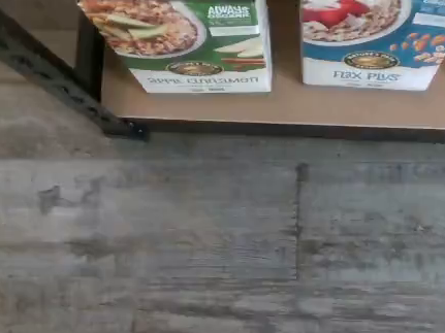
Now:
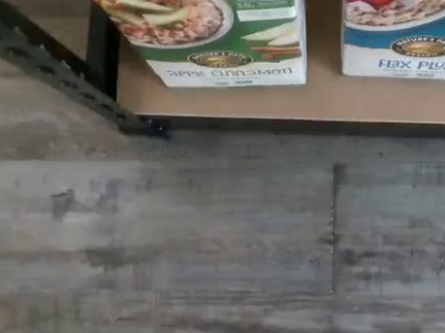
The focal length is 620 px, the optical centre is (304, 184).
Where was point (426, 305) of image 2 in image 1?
[379, 289]
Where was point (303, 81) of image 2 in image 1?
[268, 89]
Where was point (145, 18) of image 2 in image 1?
[130, 32]
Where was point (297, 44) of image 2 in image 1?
[262, 57]
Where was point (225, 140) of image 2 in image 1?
[199, 142]
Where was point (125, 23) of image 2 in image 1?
[113, 36]
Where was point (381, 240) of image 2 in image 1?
[339, 232]
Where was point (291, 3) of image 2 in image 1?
[255, 22]
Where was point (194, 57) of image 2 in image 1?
[172, 66]
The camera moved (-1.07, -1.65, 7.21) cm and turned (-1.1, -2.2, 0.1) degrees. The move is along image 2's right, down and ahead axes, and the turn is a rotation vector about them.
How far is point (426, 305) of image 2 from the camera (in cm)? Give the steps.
In image 1: (379, 289)
Lens distortion: small
Without the rotation = (379, 289) rotated by (1.1, 2.2, -0.1) degrees = (403, 277)
Disparity in y = 277 − 305 = -28 px
Pixels from centre = 277 − 184 = 93 px
Depth = (focal length × move down − pixels from centre × move ahead) ÷ disparity = (620 × (-1.65) − 93 × 7.21) ÷ (-28) = (-1023 − 670.53) ÷ (-28) = -1693.53 ÷ (-28) = 60.5 cm
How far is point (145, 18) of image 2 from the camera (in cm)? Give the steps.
In image 1: (130, 32)
Lens distortion: small
Without the rotation = (130, 32) rotated by (1.1, 2.2, -0.1) degrees = (154, 21)
Disparity in x = 154 − 145 = 9 px, too small to triangulate
Depth by eye ≈ 40.8 cm
